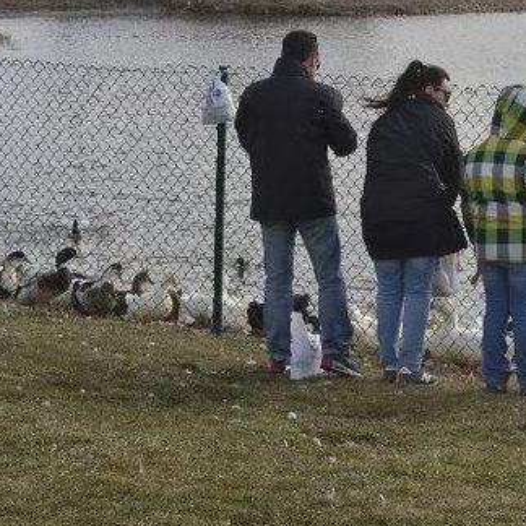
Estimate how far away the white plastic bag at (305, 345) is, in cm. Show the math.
Opposite edges: (301, 313), (301, 380)
True size ≈ 33.0 cm
Size in pixels = 380 − 313 = 67 px
Focal length ≈ 1550 px
Distance = focal length × true size ÷ size in pixels = 1550 × 33.0 ÷ 67 = 763.4 cm
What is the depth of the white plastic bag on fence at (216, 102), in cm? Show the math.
Opposite edges: (218, 73), (218, 125)
True size ≈ 28.9 cm
Size in pixels = 125 − 73 = 52 px
Distance = focal length × true size ÷ size in pixels = 1550 × 28.9 ÷ 52 = 861.4 cm
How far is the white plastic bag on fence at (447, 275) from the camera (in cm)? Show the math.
Opposite edges: (448, 254), (444, 297)
True size ≈ 21.7 cm
Size in pixels = √((448 − 444)² + (297 − 254)²) = 43 px
Distance = focal length × true size ÷ size in pixels = 1550 × 21.7 ÷ 43 = 782.2 cm
